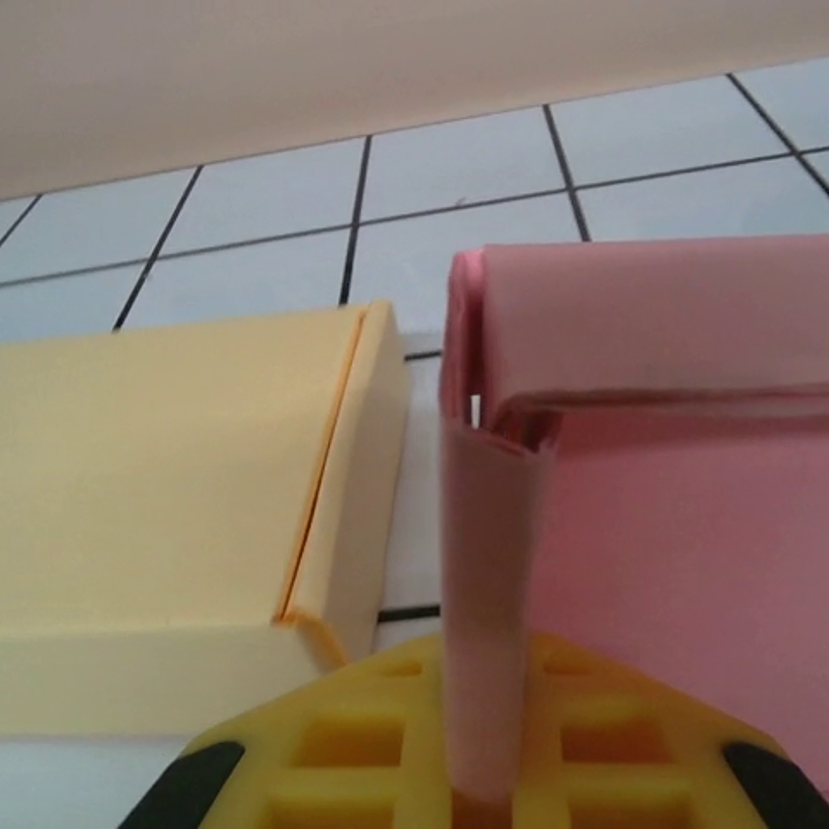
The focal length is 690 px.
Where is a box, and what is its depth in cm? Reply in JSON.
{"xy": [159, 501], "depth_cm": 15.5}
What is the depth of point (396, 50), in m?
0.39
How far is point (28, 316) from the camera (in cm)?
30.5
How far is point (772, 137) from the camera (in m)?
0.31
